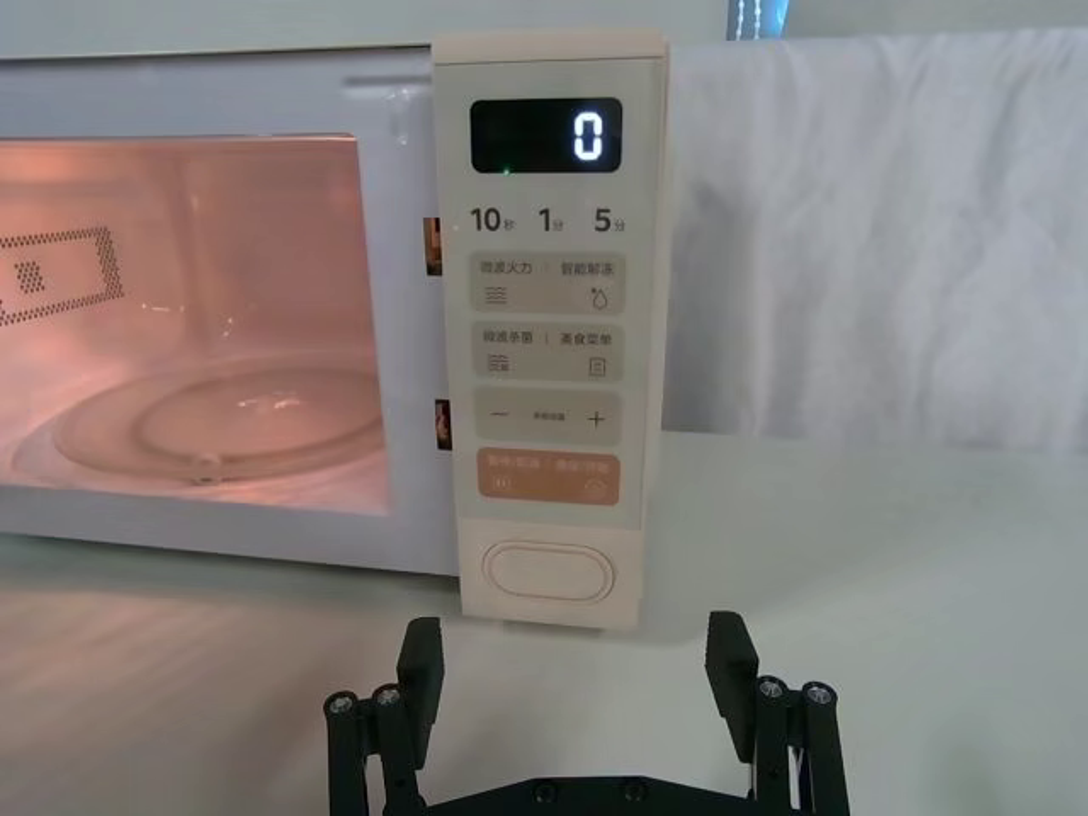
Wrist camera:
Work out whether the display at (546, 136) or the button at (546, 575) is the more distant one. button
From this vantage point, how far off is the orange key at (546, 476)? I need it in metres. 0.275
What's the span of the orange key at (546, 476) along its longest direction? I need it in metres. 0.059
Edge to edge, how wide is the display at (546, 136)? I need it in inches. 0.9
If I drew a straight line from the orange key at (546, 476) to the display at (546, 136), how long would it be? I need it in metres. 0.129
